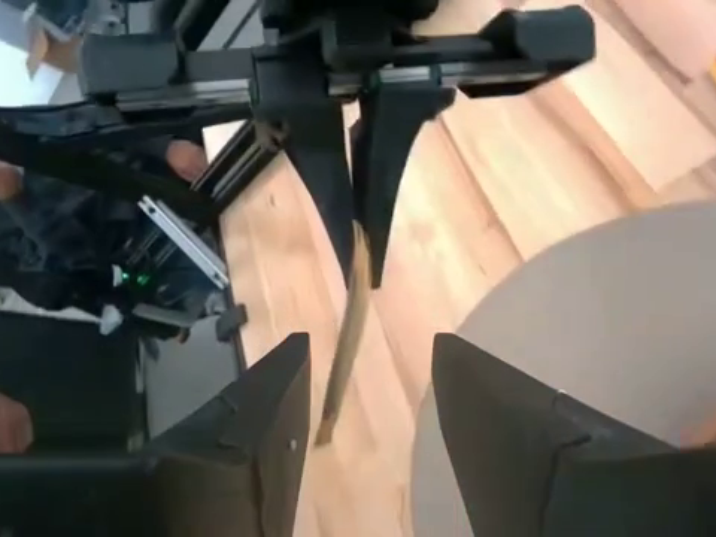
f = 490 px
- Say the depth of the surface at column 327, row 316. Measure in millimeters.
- The surface at column 327, row 316 sits about 490 mm away.
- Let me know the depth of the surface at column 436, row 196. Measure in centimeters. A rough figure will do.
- Roughly 43 cm from the viewpoint.
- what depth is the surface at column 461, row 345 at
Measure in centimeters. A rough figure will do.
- 10 cm from the camera.
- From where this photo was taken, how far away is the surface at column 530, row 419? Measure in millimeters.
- It's roughly 68 mm from the lens.
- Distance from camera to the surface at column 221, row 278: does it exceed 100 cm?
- no
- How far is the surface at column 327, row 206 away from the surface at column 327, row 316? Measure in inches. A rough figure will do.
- Around 13 in, point to point.
